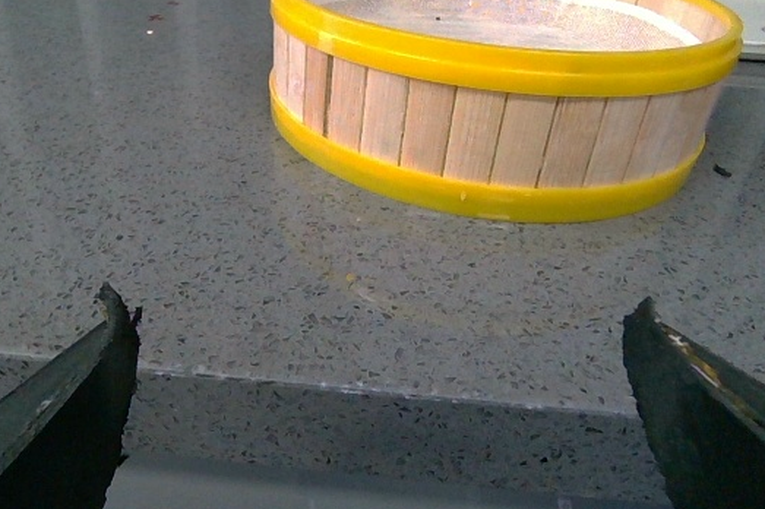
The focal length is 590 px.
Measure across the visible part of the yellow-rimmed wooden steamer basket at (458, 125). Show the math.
Physical span ≈ 18.8 cm
Edges: (273, 60), (711, 109)
Apparent span = sqrt((711 - 273)^2 + (109 - 60)^2) = 441 px
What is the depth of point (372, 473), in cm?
17.2
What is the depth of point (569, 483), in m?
0.168
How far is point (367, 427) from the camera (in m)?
0.165
